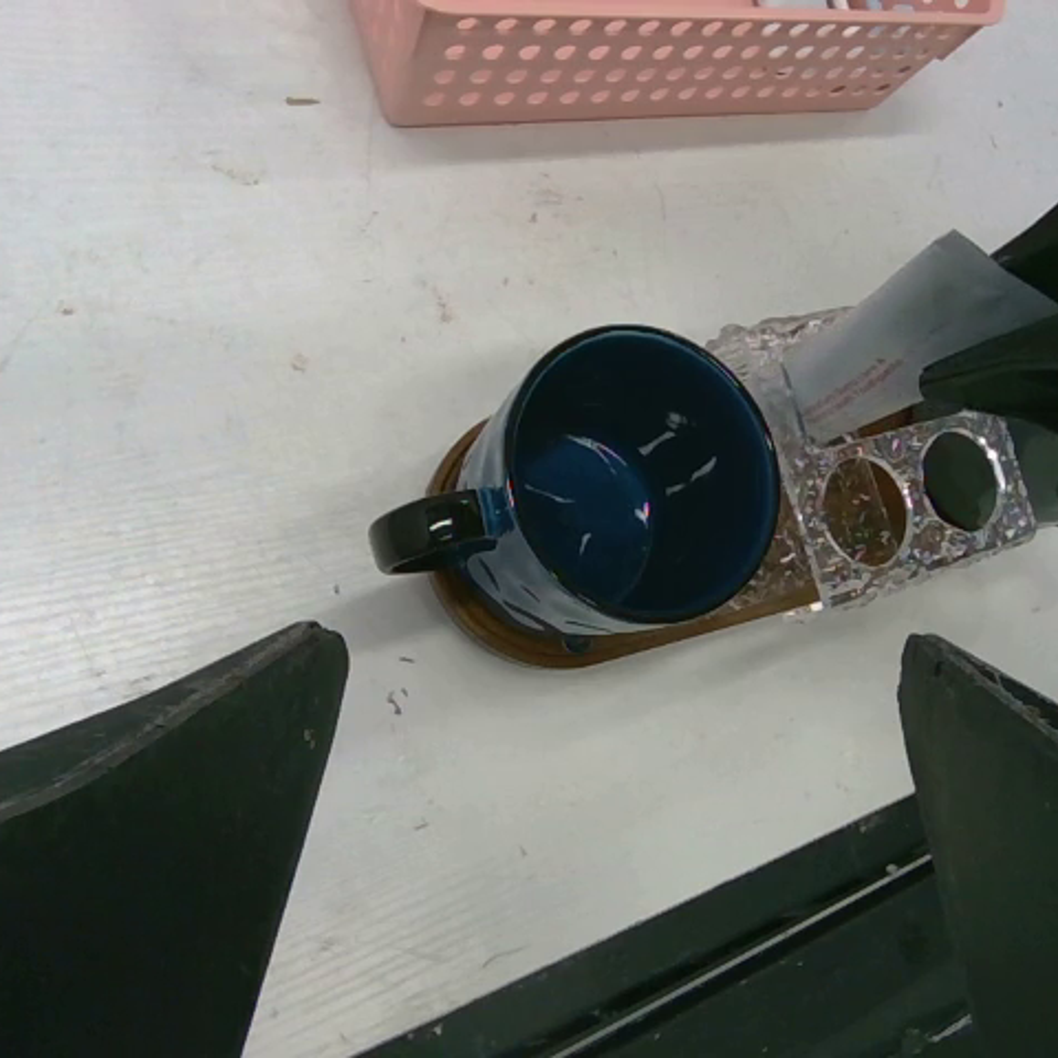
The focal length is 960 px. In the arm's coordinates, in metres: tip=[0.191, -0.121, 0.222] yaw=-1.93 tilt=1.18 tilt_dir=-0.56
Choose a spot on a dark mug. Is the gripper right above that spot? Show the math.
Dark mug: at (605, 523)
Spot straight below the gripper: (374, 718)
Gap right in the image ~ 0.073 m
Gap up in the image ~ 0.073 m
Image right, in the arm's axes = (cos(yaw), sin(yaw)) = (cos(-1.93), sin(-1.93)) = (-0.352, -0.936)
Image up, in the arm's axes = (-sin(yaw), cos(yaw)) = (0.936, -0.352)
Move = gap right * image right + gap up * image up = 0.073 * (-0.352, -0.936) + 0.073 * (0.936, -0.352) = (0.043, -0.094) m
Target = tip + move = (0.191, -0.121) + (0.043, -0.094) = (0.234, -0.215) m
Distance to move = sqrt(0.043**2 + (-0.094)**2) = 0.103 m
Lined up (within 0.02 m)? 0.103 >= 0.02, so no
